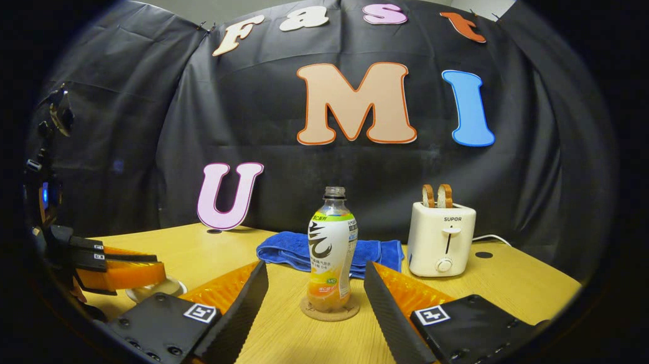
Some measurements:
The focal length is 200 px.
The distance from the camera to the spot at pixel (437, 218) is 329 mm.
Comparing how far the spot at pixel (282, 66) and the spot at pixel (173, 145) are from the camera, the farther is the spot at pixel (173, 145).
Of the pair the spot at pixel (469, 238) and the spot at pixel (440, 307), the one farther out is the spot at pixel (469, 238).
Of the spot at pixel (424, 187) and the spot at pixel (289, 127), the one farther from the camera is the spot at pixel (289, 127).
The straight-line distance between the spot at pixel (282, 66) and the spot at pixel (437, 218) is 787 mm.
